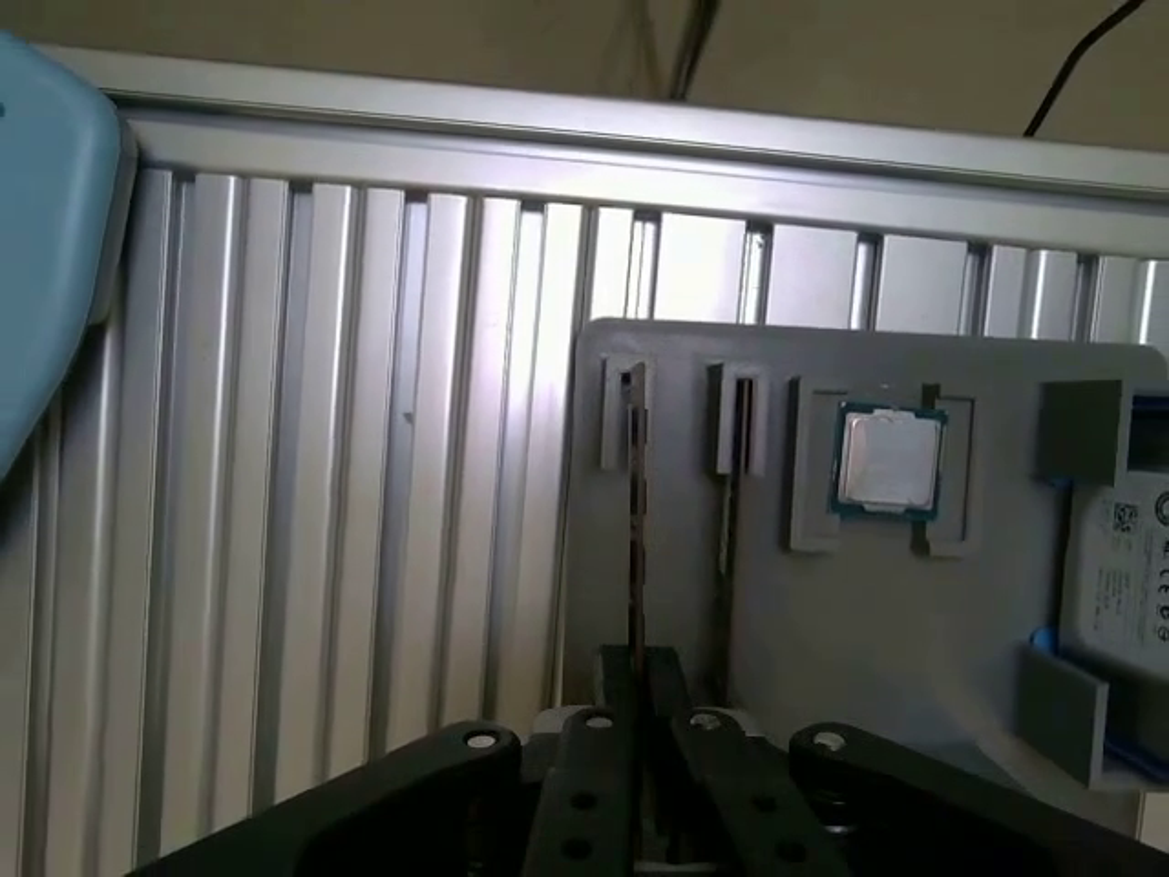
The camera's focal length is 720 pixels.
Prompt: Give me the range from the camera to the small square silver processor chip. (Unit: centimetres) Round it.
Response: roughly 23 cm

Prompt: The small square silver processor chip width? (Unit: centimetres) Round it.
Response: roughly 3 cm

